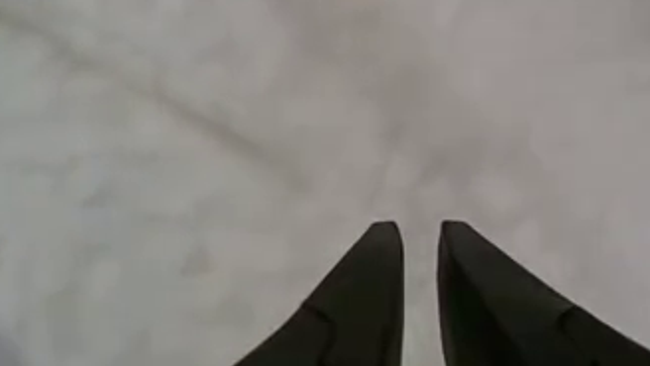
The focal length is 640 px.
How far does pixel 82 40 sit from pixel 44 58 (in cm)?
1.3

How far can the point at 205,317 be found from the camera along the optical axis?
0.587 ft

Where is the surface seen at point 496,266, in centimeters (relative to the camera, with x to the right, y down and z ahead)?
(2.3, 1.1, 8.7)

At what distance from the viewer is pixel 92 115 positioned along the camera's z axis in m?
0.182

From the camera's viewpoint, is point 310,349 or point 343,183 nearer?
point 310,349

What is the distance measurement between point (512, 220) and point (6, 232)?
14.3 cm

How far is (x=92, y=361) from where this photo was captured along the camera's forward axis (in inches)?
6.97

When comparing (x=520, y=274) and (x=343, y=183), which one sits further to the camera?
(x=343, y=183)

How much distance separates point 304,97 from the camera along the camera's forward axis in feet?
0.611

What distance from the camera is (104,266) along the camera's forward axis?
7.07 inches

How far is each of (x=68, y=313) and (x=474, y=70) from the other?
0.448 feet

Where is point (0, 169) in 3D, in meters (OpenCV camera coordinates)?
(-0.089, -0.004, 0.181)

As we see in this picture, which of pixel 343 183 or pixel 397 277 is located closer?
pixel 397 277

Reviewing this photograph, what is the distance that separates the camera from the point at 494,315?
0.244ft

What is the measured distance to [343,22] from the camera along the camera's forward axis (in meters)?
0.191

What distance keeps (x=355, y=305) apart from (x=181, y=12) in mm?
133

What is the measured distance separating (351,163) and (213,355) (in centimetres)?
6.5

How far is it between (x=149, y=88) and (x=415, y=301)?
0.096 meters

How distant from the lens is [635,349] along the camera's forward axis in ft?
0.213

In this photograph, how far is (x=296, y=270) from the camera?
182mm

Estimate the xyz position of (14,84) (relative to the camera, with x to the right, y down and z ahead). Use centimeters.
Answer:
(-8.7, -2.8, 18.3)
